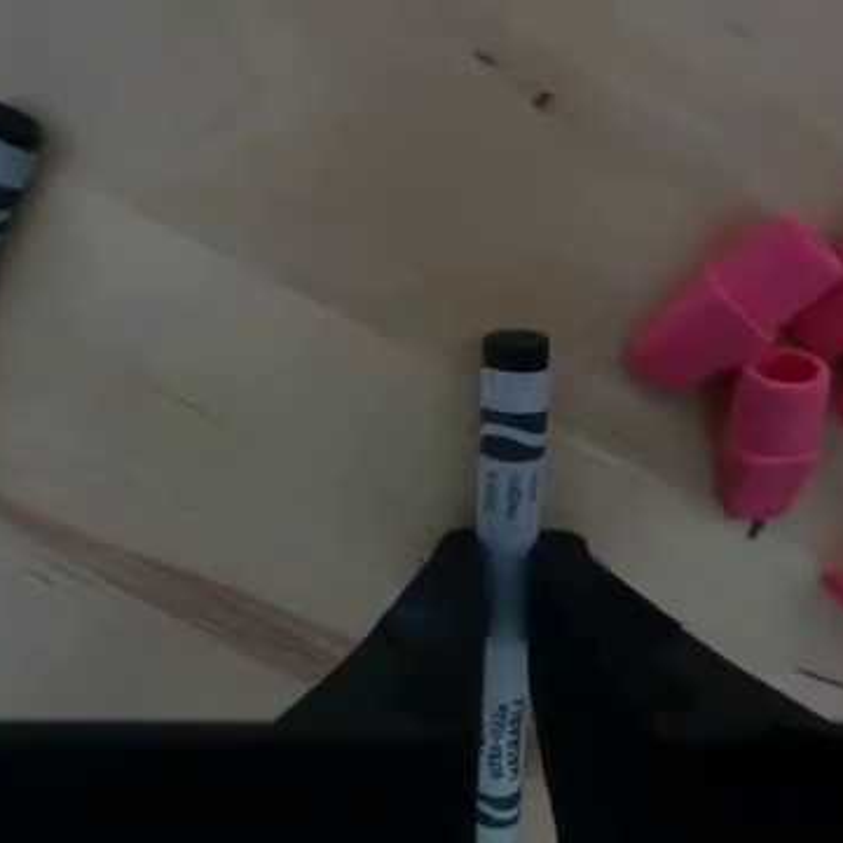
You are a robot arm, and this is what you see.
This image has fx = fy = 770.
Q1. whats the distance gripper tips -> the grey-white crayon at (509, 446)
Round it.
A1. 1 inch.

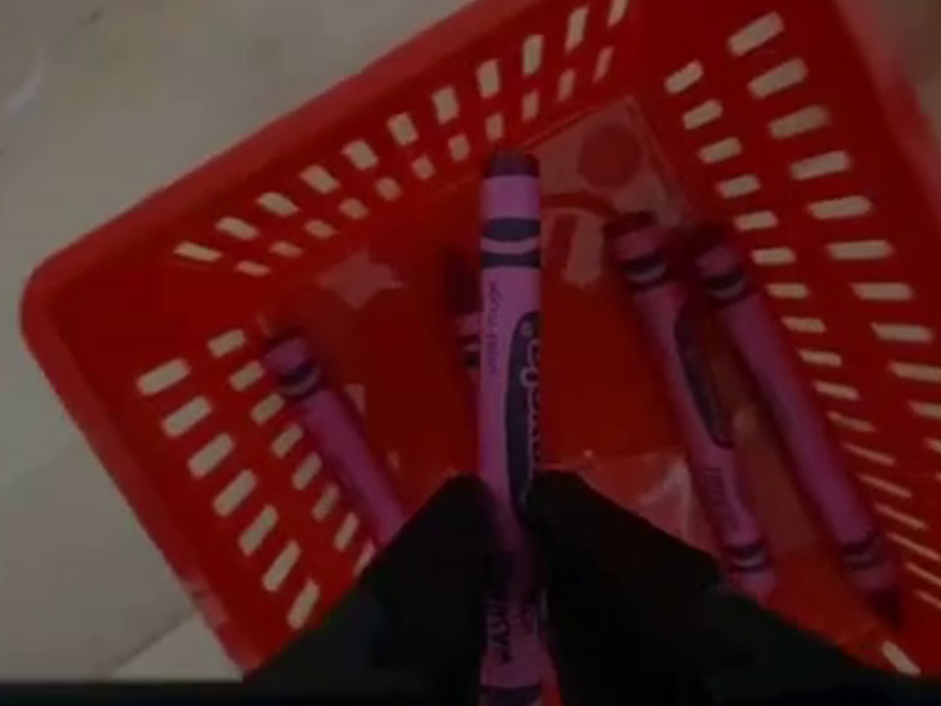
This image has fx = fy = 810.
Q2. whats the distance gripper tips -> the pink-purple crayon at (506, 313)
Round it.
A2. 1 inch.

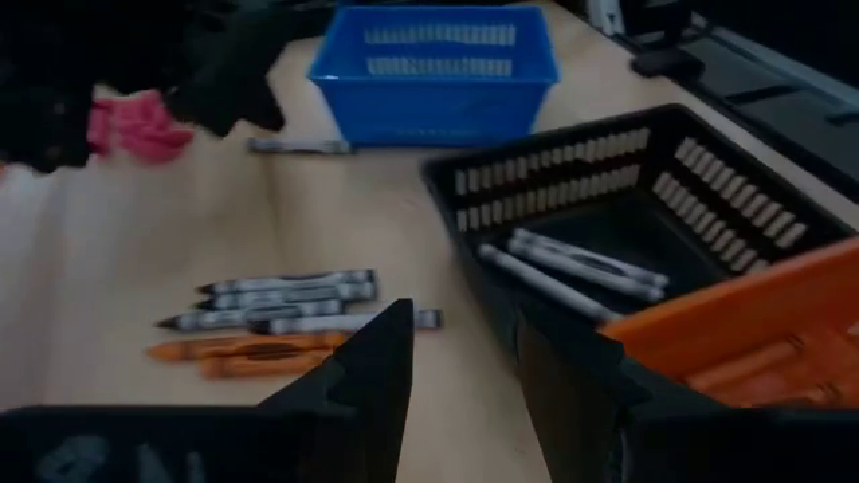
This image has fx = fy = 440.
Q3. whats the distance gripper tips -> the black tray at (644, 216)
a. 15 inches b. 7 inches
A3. b

